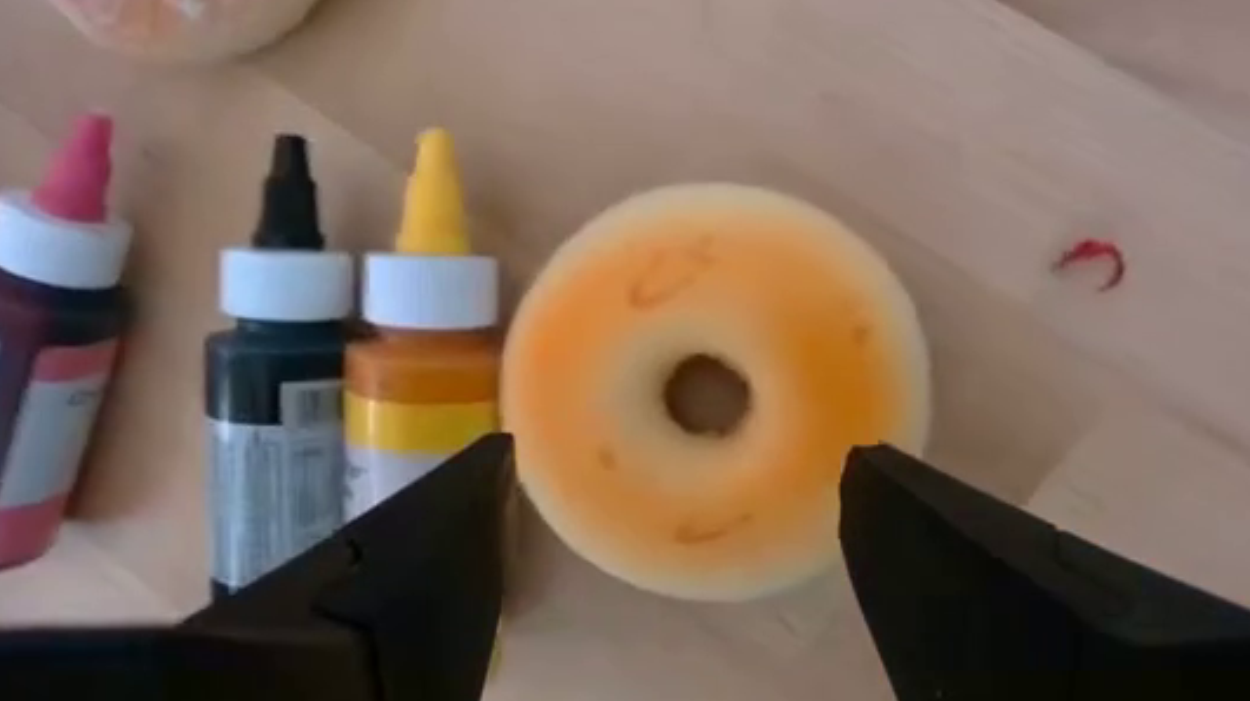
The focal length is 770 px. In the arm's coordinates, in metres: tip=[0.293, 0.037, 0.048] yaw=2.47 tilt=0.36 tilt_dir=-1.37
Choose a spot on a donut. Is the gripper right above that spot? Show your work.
Donut: pixel (712, 278)
Where the gripper would land: (730, 394)
Offset right in the image ≈ -0.001 m
Offset up in the image ≈ 0.024 m
Image right, in the arm's axes = (cos(yaw), sin(yaw)) = (cos(2.47), sin(2.47)) = (-0.783, 0.622)
Image up, in the arm's axes = (-sin(yaw), cos(yaw)) = (-0.622, -0.783)
Move = offset right × image right + offset up × image up = -0.001 × (-0.783, 0.622) + 0.024 × (-0.622, -0.783) = (-0.014, -0.019) m
Target = tip + move = (0.293, 0.037) + (-0.014, -0.019) = (0.279, 0.018) m
Distance to move = √((-0.014)² + (-0.019)²) = 0.024 m
Lined up (within 0.02 m)? 0.024 ≥ 0.02, so no
